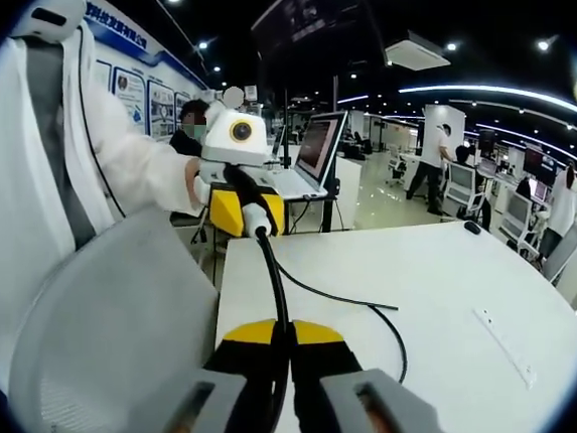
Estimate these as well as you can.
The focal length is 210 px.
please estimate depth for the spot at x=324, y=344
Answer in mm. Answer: 78 mm.
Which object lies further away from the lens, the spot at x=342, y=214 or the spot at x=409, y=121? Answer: The spot at x=409, y=121 sits farther back.
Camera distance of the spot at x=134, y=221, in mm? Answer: It's about 265 mm away.
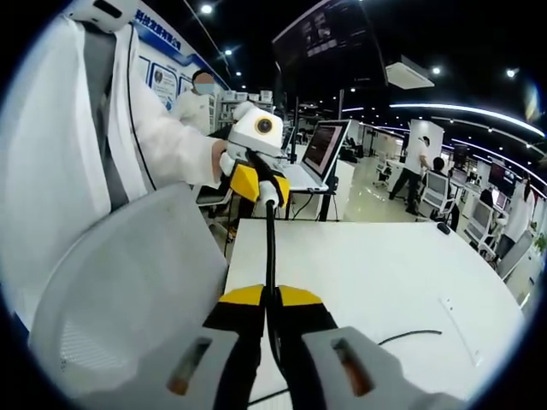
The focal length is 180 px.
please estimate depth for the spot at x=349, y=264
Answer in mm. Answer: 458 mm.
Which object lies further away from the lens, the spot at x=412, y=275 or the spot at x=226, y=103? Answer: The spot at x=226, y=103 sits farther back.
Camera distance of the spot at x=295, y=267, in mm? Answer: It's about 443 mm away.
